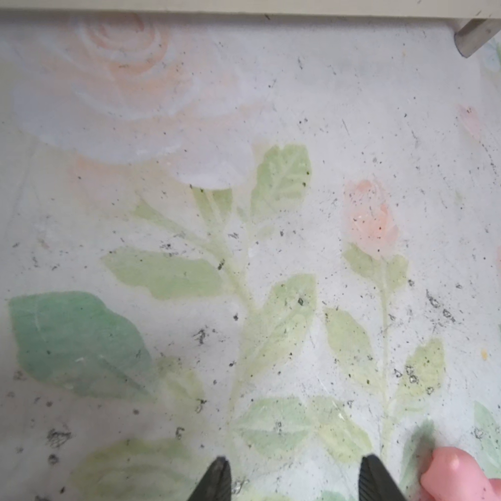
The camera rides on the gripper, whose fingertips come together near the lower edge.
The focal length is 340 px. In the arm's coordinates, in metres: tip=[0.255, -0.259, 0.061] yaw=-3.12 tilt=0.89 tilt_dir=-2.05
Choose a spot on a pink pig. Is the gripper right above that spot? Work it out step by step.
Pink pig: at (466, 494)
Spot straight below the gripper: (230, 455)
Error right in the picture ≈ 0.116 m
Error up in the picture ≈ -0.025 m
Picture right, in the arm's axes = (cos(yaw), sin(yaw)) = (cos(-3.12), sin(-3.12)) = (-1.000, -0.022)
Picture up, in the arm's axes = (-sin(yaw), cos(yaw)) = (0.022, -1.000)
Move = error right × picture right + error up × picture up = 0.116 × (-1.000, -0.022) + (-0.025) × (0.022, -1.000) = (-0.117, 0.022) m
New position = tip + move = (0.255, -0.259) + (-0.117, 0.022) = (0.138, -0.237) m
Length of the move = √((-0.117)² + 0.022²) = 0.119 m
Lined up (within 0.02 m)? 0.119 ≥ 0.02, so no
